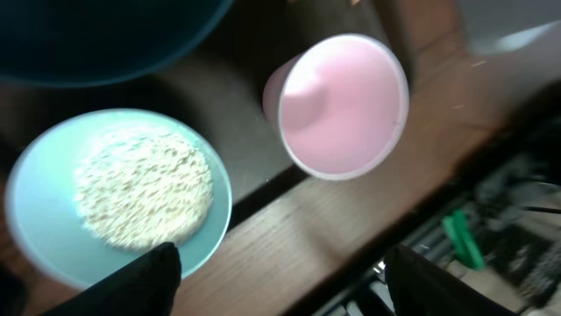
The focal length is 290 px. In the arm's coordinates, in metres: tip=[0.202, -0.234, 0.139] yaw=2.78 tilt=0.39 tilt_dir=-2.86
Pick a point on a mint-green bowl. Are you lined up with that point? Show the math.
Mint-green bowl: pixel (73, 255)
Going straight down, the gripper lands at: (226, 161)
Gap right in the picture ≈ -0.104 m
Gap up in the picture ≈ -0.050 m
Picture right, in the arm's axes = (cos(yaw), sin(yaw)) = (cos(2.78), sin(2.78)) = (-0.935, 0.354)
Picture up, in the arm's axes = (-sin(yaw), cos(yaw)) = (-0.354, -0.935)
Move = gap right * picture right + gap up * picture up = -0.104 * (-0.935, 0.354) + (-0.050) * (-0.354, -0.935) = (0.115, 0.010) m
New position = tip + move = (0.202, -0.234) + (0.115, 0.010) = (0.317, -0.224) m
Distance to move = sqrt(0.115^2 + 0.010^2) = 0.115 m
Lined up (within 0.02 m)? 0.115 >= 0.02, so no
